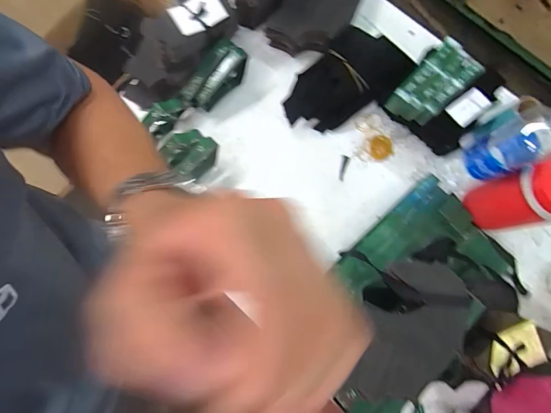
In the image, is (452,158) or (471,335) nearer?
(471,335)

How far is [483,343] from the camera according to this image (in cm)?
71.9

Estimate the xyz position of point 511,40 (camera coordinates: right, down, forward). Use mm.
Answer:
(1204, -859, 1852)

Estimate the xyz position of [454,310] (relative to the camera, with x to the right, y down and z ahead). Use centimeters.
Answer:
(30.0, 17.7, 60.3)

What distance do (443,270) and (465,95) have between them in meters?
0.402

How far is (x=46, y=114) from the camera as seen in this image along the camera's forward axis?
0.253m

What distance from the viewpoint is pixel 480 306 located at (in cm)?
73.7

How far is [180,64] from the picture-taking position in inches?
29.40

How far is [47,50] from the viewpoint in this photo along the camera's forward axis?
246 mm

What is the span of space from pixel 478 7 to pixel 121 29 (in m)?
1.739

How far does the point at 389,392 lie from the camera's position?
0.535 metres

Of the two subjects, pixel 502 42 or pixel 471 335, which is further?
pixel 502 42

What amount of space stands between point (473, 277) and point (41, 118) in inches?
32.88

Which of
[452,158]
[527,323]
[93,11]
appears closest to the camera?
[527,323]

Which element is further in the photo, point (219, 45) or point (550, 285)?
point (550, 285)

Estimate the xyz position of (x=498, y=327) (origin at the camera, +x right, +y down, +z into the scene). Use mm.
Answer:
(445, 243, 725)

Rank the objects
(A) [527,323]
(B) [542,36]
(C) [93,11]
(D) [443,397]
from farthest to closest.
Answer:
(B) [542,36] → (C) [93,11] → (D) [443,397] → (A) [527,323]

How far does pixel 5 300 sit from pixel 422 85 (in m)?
0.814

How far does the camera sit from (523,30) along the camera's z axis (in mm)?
1770

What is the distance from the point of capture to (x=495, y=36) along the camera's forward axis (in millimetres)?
1884

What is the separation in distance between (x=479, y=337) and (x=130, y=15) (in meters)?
1.633

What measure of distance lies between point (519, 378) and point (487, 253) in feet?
0.831

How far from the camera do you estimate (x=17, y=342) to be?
231 millimetres
